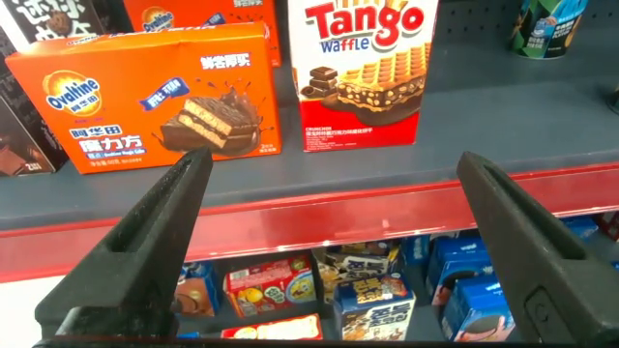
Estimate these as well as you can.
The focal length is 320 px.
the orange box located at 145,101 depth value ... 24 centimeters.
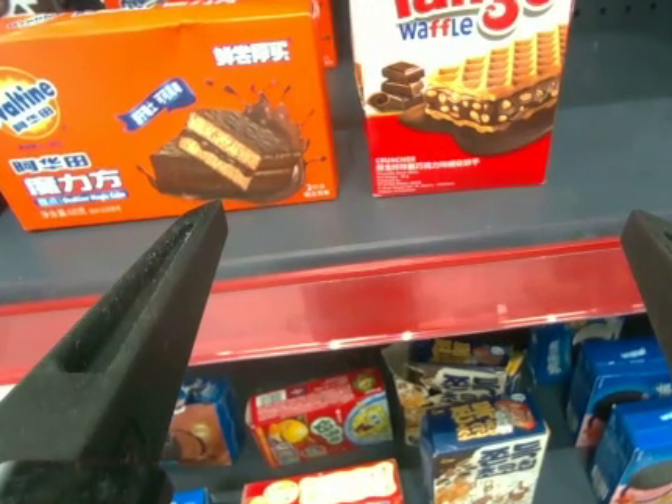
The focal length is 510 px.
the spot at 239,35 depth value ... 23 centimeters.
